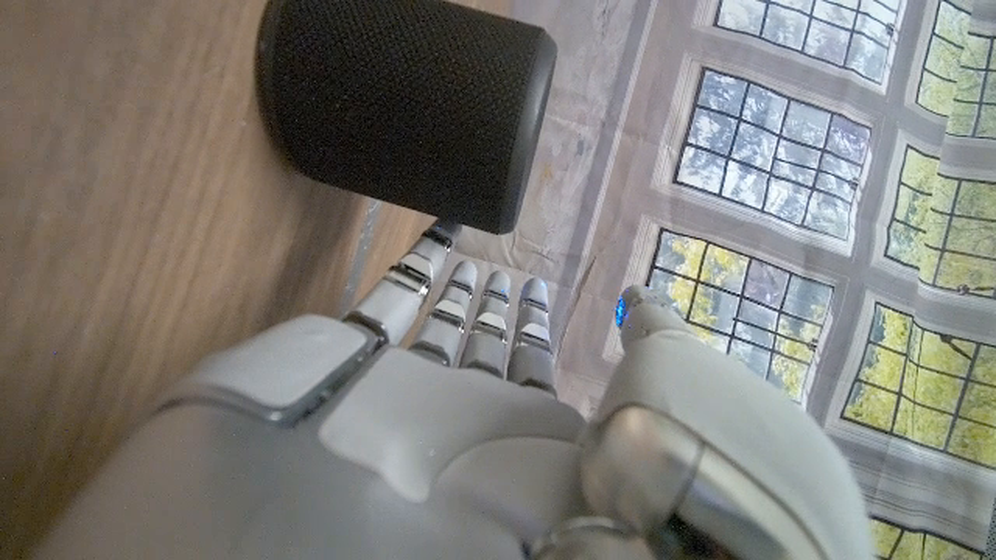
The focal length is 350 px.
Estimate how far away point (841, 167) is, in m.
0.50
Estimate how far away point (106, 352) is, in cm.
9.7
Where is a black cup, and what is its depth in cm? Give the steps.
Pixel: (408, 101)
Endpoints: (255, 61), (537, 135)
Size in the image = sqrt((537 - 255)**2 + (135 - 61)**2) = 292 px
Actual size ~ 10.2 cm
Depth = focal length * actual size / size in the image = 350 * 10.2 / 292 = 12.2 cm
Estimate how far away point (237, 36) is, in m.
0.11
